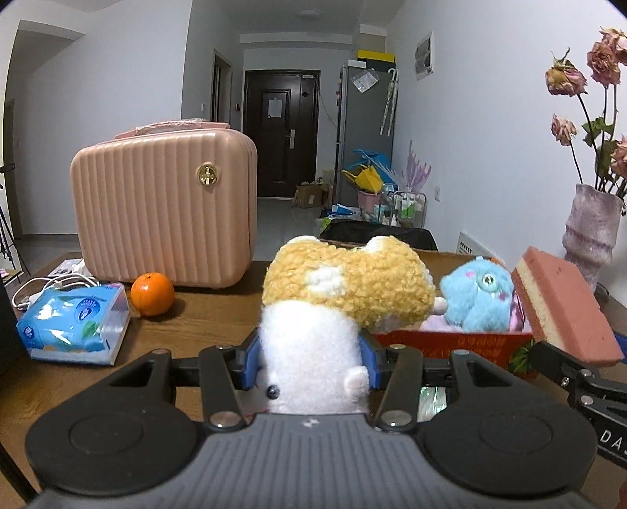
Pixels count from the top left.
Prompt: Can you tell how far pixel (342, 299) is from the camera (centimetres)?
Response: 14.1

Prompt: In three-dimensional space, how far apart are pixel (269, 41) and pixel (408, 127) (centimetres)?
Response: 289.3

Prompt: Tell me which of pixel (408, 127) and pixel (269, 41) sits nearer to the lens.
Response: pixel (408, 127)

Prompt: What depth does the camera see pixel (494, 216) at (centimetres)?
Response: 110.5

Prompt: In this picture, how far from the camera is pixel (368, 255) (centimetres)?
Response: 15.8

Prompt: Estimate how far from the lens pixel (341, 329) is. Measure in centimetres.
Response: 13.1

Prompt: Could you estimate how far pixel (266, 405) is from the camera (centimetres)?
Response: 11.1

